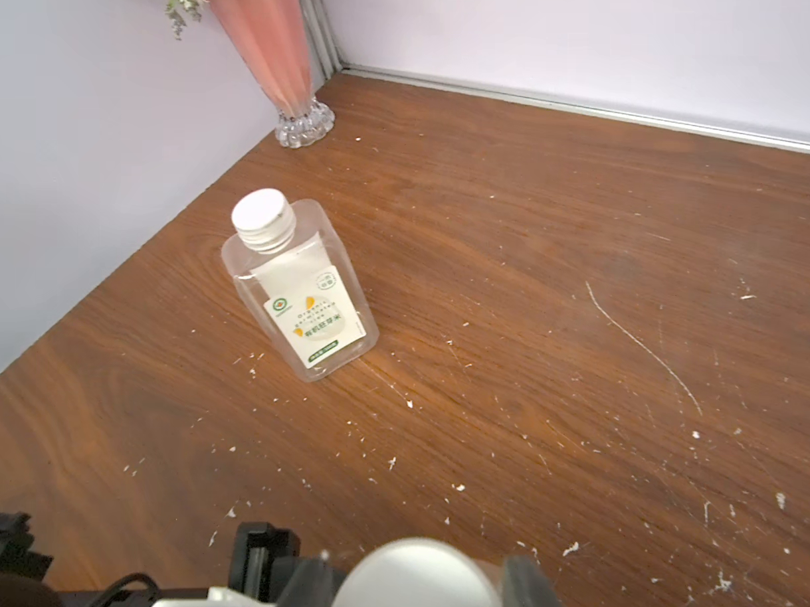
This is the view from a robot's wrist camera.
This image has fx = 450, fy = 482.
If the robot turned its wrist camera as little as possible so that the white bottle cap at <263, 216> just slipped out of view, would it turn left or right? right
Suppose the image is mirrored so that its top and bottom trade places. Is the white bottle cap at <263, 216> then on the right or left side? left
